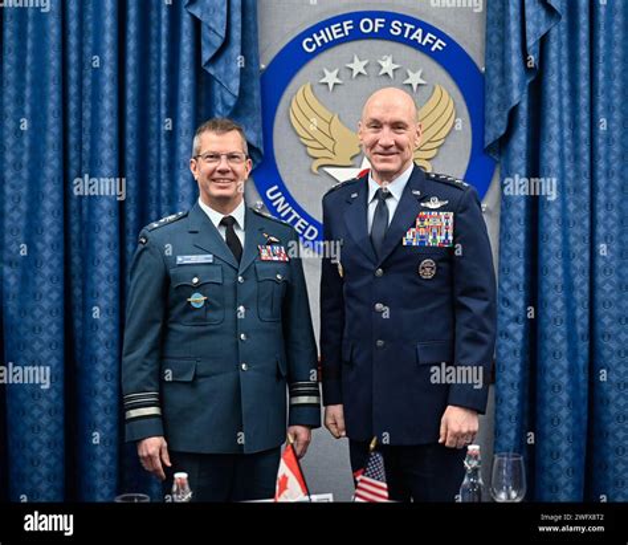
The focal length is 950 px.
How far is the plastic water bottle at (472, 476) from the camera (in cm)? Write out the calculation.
Edges: (475, 444), (470, 502)
Real span ≈ 11.8 cm
Span in the image = √((475 − 470)² + (502 − 444)²) = 58 px
Distance from the camera = focal length × real span ÷ span in the image = 950 × 11.8 ÷ 58 = 193.3 cm
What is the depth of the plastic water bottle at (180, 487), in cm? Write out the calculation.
Edges: (182, 472), (182, 502)
Real span ≈ 6.0 cm
Span in the image = 502 − 472 = 30 px
Distance from the camera = focal length × real span ÷ span in the image = 950 × 6.0 ÷ 30 = 190.0 cm
